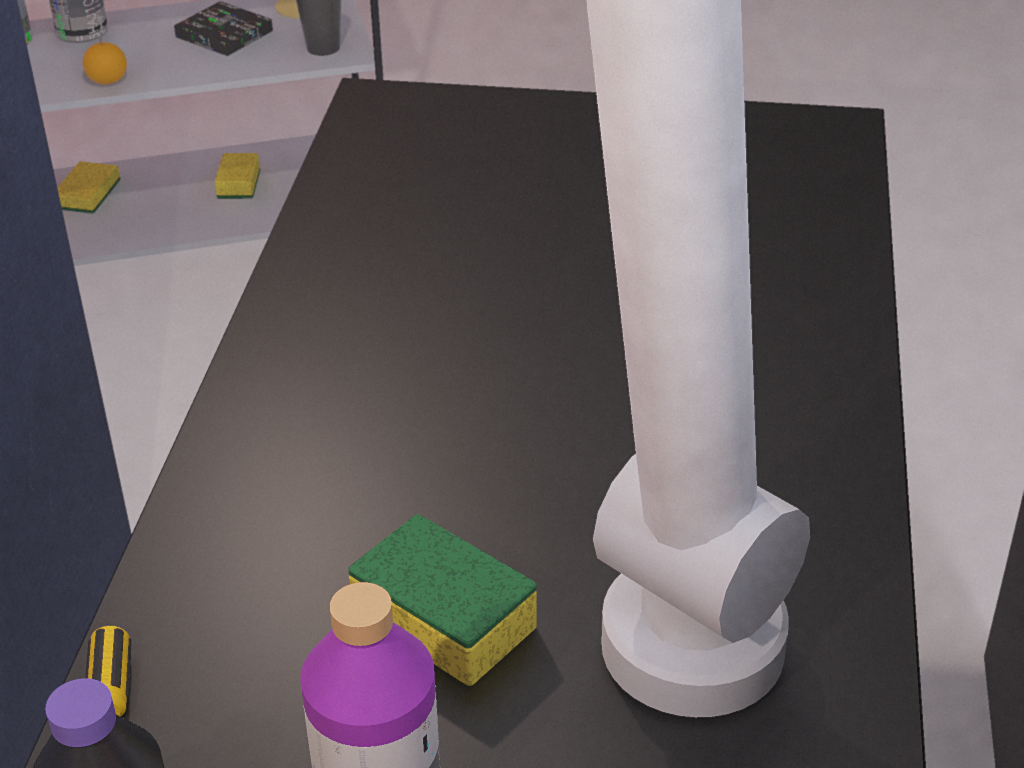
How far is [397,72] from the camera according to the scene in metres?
3.078

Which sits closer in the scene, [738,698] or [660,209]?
[660,209]

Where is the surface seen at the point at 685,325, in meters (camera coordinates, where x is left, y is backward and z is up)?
(-0.081, -0.782, 0.027)

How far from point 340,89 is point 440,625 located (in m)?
0.726

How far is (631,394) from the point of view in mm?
846

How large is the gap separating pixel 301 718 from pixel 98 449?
3.251 ft

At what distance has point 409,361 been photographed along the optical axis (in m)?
1.228

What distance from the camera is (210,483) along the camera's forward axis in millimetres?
1125

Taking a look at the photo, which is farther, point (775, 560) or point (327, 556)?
point (327, 556)

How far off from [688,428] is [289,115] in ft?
7.335

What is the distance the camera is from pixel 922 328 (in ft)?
8.010

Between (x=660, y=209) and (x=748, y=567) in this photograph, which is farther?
(x=748, y=567)

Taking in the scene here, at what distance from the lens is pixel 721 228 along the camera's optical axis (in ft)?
2.450

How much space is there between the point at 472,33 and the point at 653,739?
95.11 inches

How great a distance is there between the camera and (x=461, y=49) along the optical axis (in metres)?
3.145

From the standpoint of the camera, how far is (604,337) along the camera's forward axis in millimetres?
1248

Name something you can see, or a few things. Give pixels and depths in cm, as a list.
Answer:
- bottle [369, 689]: 81.3 cm

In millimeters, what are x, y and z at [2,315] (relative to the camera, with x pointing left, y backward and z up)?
(491, -1605, 66)
